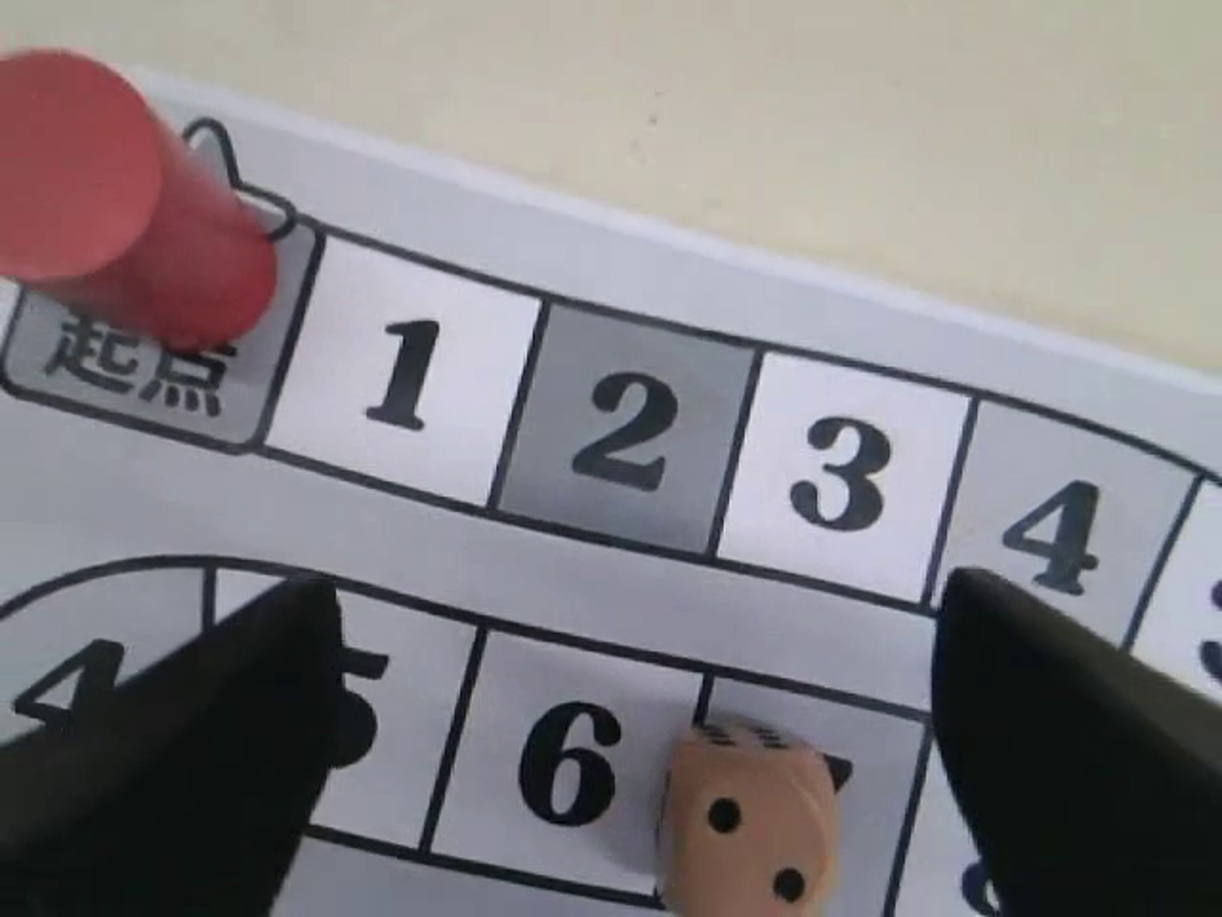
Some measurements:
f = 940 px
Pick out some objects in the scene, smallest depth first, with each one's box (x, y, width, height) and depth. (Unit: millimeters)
- red cylinder: [0, 50, 277, 300], 135 mm
- wooden die: [659, 724, 179, 193], 162 mm

